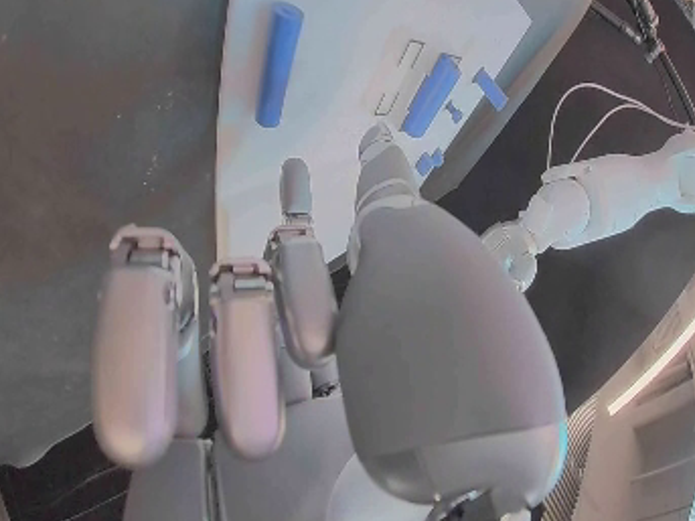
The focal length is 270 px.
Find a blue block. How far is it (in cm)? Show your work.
Pixel: (284, 21)
Edge pixels: (269, 127), (289, 5)
Apparent size = sqrt((289 - 269)^2 + (127 - 5)^2) = 124 px
Real size: about 4.9 cm
Distance from the camera = focal length * real size / apparent size = 270 * 4.9 / 124 = 10.7 cm
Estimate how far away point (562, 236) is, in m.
0.360
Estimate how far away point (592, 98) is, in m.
0.529
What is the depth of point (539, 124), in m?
0.643
